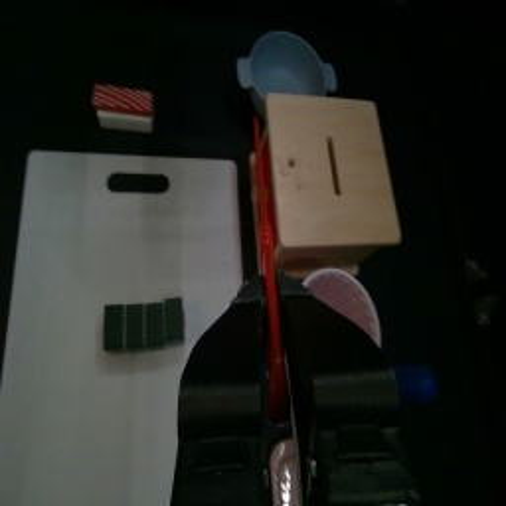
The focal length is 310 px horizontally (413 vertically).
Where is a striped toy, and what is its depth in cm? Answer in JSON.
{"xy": [123, 97], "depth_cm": 41.1}
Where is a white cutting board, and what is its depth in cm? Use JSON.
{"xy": [80, 277], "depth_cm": 37.6}
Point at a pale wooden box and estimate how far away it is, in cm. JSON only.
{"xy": [335, 178], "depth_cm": 37.5}
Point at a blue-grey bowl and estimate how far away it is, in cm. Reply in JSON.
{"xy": [287, 60], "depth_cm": 48.7}
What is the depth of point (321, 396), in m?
0.073
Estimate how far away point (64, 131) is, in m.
0.412
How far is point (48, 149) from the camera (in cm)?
40.2
